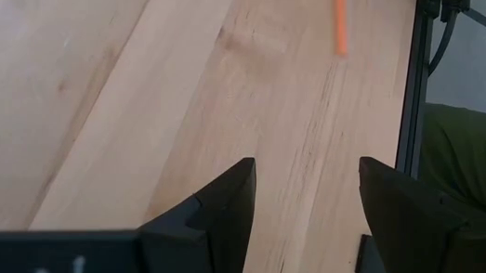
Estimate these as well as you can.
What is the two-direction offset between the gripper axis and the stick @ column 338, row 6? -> 3.5 cm right and 5.9 cm up.
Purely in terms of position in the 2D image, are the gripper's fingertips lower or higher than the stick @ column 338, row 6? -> Lower.
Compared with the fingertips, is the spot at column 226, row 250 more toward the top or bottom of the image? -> Bottom.
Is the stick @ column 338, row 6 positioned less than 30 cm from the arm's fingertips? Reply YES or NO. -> YES.
